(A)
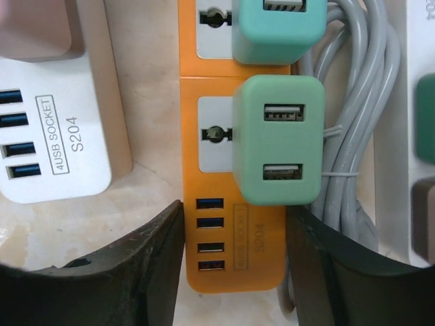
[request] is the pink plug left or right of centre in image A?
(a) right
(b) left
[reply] b
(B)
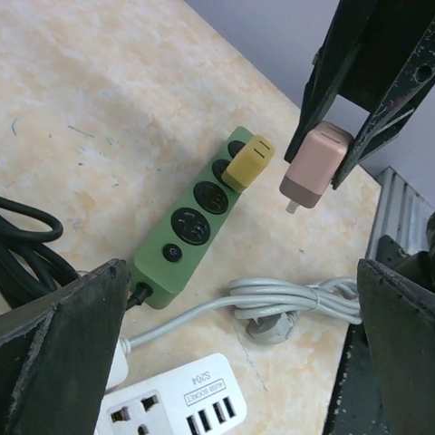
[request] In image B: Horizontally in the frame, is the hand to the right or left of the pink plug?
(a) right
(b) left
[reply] b
